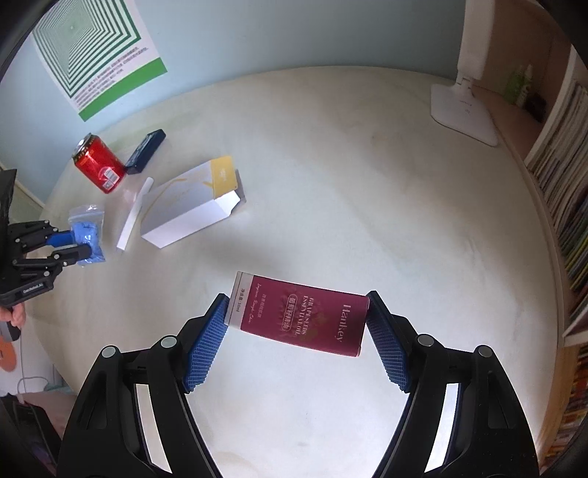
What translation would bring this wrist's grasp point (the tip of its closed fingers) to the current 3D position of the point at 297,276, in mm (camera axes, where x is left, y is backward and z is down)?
(1, -59, -5)

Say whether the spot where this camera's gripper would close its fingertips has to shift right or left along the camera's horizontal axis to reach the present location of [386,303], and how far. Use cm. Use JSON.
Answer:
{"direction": "right", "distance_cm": 7.1}

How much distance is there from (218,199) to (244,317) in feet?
0.432

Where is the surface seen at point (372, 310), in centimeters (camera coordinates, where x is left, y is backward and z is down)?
(-3.6, -9.8, 3.4)

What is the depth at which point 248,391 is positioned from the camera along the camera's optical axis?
0.151 meters

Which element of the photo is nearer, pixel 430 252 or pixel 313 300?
pixel 313 300

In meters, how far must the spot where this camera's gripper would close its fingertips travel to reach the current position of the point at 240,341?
0.081

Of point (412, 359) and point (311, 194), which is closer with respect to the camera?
point (412, 359)

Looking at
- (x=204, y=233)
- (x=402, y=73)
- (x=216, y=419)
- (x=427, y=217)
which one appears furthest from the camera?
(x=402, y=73)

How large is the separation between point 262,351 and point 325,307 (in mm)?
101

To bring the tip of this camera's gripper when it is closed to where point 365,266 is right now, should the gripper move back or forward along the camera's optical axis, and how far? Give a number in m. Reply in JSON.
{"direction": "forward", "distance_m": 0.053}

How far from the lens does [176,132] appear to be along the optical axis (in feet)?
1.106

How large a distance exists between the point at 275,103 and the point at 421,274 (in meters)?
0.319

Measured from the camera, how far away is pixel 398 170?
0.219 m

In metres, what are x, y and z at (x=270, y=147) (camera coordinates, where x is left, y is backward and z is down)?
(0.033, -0.264, -0.114)

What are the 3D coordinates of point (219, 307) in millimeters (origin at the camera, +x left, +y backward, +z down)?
(36, -98, 32)

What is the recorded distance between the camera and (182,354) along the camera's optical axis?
0.066 m

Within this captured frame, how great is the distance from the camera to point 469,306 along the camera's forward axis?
0.148 meters

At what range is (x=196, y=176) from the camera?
0.215 metres

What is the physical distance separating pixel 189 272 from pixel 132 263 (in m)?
0.100

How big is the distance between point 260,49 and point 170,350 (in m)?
0.522

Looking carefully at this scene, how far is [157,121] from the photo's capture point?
15.18 inches

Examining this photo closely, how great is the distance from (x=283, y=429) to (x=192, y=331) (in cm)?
13.2

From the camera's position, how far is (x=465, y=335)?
0.453 feet

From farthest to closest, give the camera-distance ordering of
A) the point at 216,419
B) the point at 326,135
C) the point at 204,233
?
the point at 326,135 > the point at 204,233 > the point at 216,419

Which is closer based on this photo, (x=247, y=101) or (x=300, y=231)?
(x=300, y=231)

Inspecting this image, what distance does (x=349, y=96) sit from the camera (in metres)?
0.295
